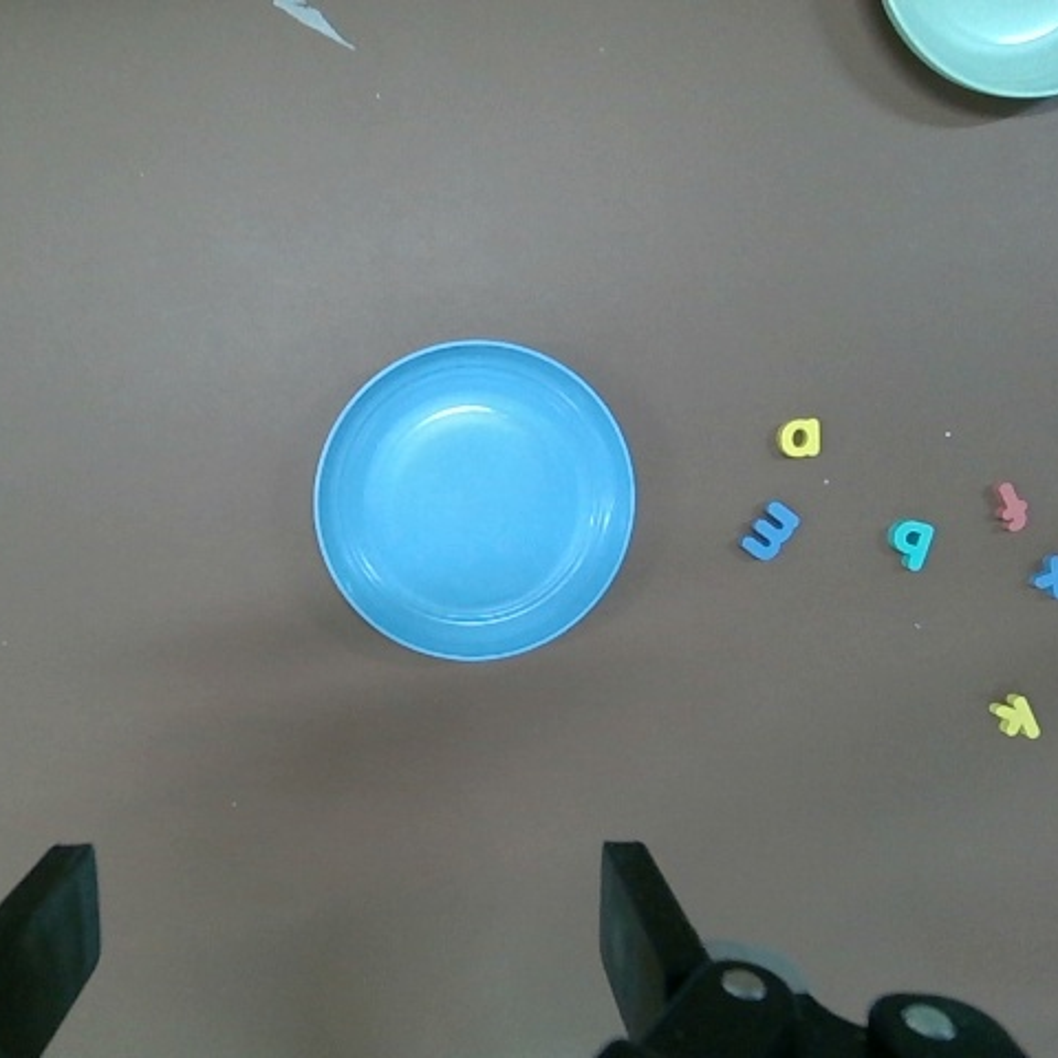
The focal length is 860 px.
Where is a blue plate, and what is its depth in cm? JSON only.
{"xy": [474, 479], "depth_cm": 53.9}
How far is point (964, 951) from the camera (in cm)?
60.8
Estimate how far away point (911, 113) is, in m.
0.521
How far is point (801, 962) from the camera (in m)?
0.604
